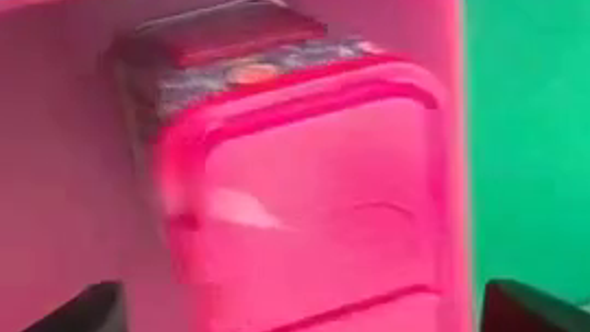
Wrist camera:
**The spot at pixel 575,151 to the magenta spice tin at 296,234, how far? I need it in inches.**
5.8in

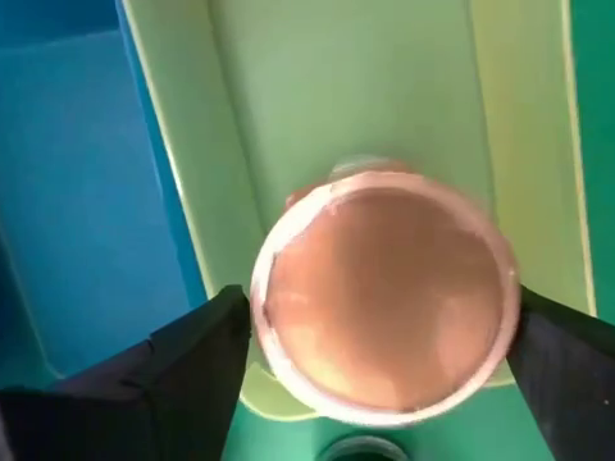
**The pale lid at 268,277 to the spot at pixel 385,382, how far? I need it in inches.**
1.4in

